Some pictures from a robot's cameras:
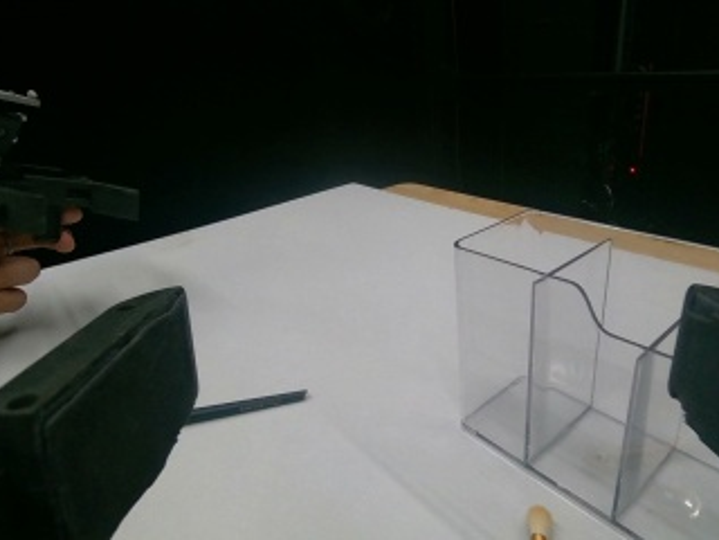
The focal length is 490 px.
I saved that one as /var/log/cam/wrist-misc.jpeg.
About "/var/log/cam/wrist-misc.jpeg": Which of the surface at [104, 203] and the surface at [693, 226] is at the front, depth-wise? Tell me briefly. The surface at [104, 203].
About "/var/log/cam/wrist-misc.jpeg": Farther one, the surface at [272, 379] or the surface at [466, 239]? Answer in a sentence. The surface at [272, 379], it's more distant.
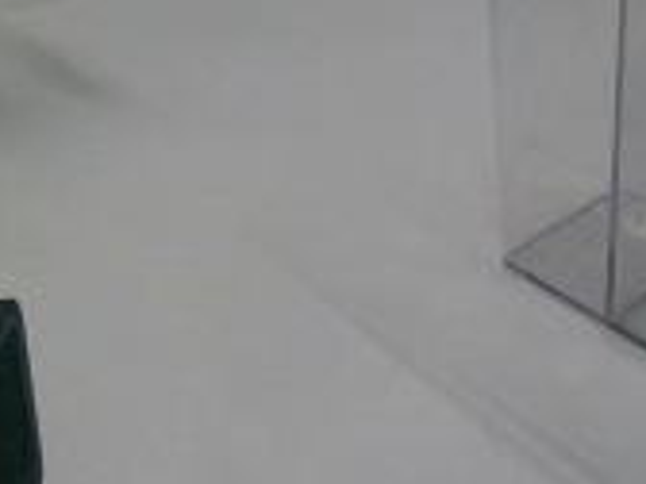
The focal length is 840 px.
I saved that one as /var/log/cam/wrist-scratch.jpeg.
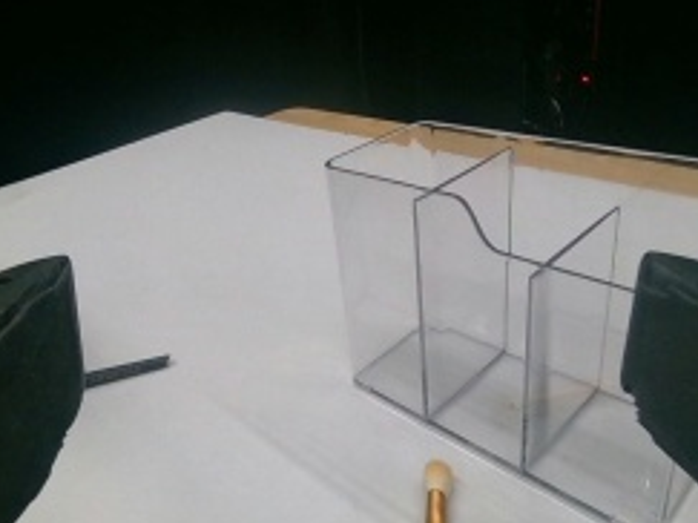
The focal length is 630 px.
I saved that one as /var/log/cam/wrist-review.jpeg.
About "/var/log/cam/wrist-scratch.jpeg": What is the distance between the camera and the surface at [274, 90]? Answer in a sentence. The surface at [274, 90] sits about 37cm away.
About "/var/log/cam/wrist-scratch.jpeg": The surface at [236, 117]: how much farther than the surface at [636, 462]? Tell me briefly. By about 18cm.
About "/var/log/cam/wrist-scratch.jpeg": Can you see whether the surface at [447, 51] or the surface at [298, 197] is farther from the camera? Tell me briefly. The surface at [447, 51], by depth.
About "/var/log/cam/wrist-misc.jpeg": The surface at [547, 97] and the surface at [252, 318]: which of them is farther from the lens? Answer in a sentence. The surface at [547, 97] is deeper.
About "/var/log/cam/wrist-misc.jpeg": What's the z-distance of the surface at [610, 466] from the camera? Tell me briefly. 18cm, roughly.
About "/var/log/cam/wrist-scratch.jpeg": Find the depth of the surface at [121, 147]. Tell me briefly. 35cm from the camera.
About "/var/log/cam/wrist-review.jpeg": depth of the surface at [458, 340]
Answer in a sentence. The camera is 22cm from the surface at [458, 340].
